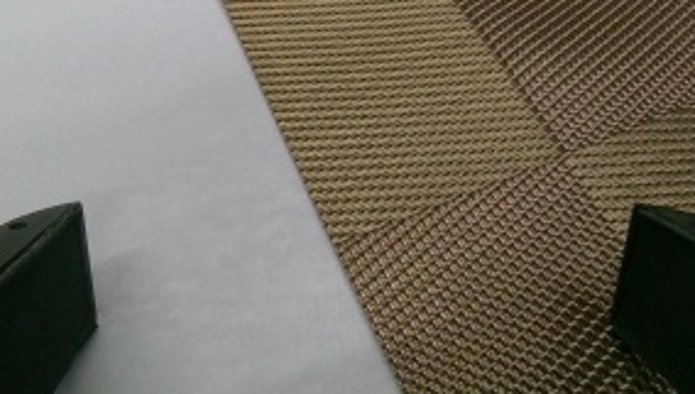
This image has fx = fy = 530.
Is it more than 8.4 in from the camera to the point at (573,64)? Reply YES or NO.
NO.
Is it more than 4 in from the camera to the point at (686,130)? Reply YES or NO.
YES.
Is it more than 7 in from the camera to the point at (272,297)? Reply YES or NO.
NO.
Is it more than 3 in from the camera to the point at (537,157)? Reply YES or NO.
YES.
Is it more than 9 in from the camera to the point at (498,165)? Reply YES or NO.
NO.
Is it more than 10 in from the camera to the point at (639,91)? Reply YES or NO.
NO.
